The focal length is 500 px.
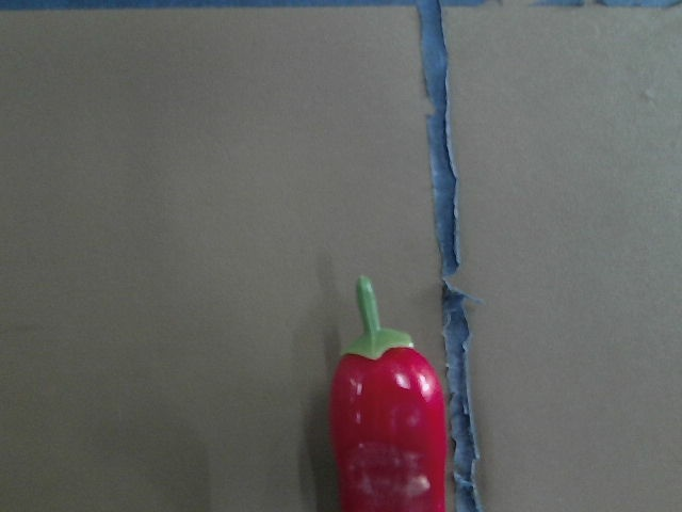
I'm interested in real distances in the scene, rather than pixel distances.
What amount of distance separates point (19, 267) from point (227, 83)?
91 millimetres

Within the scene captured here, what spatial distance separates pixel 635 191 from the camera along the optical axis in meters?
0.179

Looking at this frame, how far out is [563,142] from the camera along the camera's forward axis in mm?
179

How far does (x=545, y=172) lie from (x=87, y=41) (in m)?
0.166

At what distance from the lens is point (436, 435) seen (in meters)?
0.132

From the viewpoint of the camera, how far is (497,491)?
0.533 ft

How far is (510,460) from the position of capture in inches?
6.46

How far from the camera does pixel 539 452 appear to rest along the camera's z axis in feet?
0.542

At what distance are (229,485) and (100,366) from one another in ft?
0.183

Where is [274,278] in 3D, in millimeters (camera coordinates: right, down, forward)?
(-22, 7, 165)

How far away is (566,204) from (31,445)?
0.637 feet

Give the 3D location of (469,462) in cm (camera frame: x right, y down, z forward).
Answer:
(4.2, 6.7, 16.3)

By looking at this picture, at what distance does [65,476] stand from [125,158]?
10.3 cm

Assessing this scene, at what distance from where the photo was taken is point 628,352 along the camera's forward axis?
0.172 meters

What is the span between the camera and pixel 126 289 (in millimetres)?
161

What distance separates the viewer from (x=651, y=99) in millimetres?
184

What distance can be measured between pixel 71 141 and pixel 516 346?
0.165 metres

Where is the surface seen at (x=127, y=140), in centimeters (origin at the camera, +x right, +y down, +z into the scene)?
(-7.2, -4.0, 16.7)
